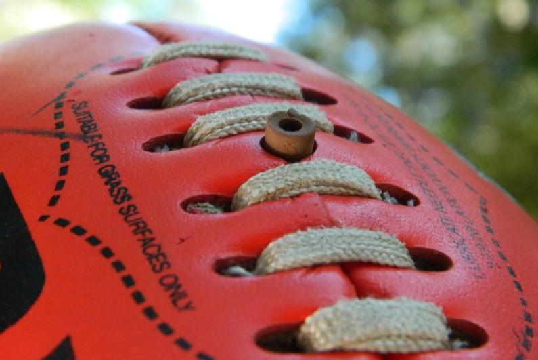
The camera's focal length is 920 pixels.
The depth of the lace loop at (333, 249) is 0.153 metres.
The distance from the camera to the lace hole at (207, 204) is 0.164 metres.
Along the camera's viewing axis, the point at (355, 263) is 0.155 metres out.
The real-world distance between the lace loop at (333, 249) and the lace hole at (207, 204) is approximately 0.026 metres.
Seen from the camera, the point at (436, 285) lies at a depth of 0.158 metres.
